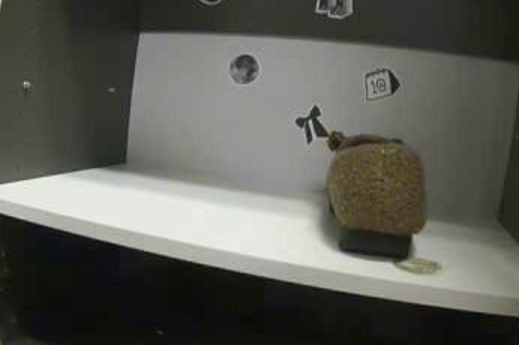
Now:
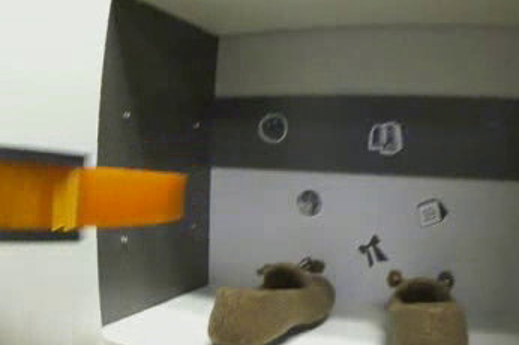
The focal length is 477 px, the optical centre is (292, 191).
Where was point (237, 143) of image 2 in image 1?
[171, 6]
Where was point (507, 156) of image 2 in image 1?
[469, 31]
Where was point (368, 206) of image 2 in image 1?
[310, 74]
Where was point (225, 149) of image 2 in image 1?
[157, 12]
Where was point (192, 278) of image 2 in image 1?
[107, 150]
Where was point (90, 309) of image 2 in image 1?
out of view
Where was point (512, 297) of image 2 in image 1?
[468, 185]
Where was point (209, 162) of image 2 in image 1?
[138, 25]
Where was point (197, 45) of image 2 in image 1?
out of view
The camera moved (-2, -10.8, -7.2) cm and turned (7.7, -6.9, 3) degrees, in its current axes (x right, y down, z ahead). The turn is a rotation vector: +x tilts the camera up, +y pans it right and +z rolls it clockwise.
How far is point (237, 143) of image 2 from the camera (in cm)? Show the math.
Match in image 1: (171, 6)
Lens distortion: too large to triangulate
Estimated depth ≈ 71.6 cm
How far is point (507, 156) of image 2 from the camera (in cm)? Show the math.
Match in image 1: (469, 31)
Lens distortion: too large to triangulate
Estimated depth ≈ 58.4 cm
